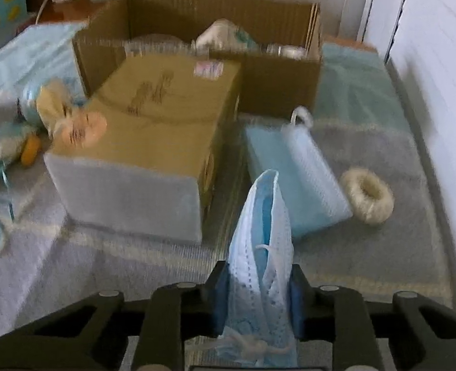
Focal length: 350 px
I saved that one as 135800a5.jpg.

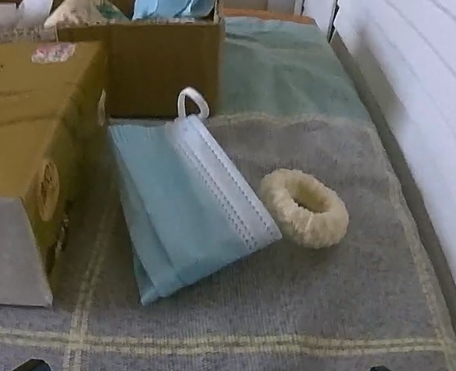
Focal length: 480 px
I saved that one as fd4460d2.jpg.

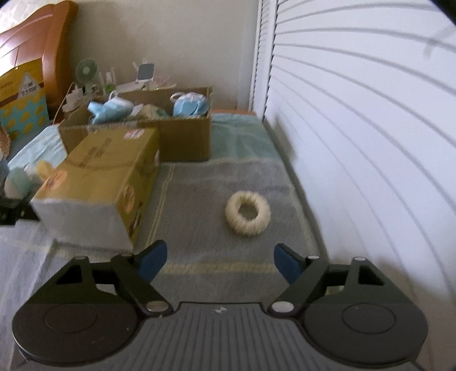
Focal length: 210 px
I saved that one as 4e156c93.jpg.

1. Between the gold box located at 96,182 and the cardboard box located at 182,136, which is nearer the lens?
gold box
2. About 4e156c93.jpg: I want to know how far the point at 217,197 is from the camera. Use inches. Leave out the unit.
8.6
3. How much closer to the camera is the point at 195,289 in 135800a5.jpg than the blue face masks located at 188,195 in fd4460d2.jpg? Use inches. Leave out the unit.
3.6
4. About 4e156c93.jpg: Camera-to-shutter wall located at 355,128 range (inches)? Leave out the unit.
5.7
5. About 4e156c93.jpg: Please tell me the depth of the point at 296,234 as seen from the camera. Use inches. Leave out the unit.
7.5
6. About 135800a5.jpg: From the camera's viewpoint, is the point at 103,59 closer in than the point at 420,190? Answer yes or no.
no
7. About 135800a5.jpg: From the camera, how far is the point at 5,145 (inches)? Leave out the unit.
10.0
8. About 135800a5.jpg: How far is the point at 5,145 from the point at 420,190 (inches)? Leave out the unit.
13.4
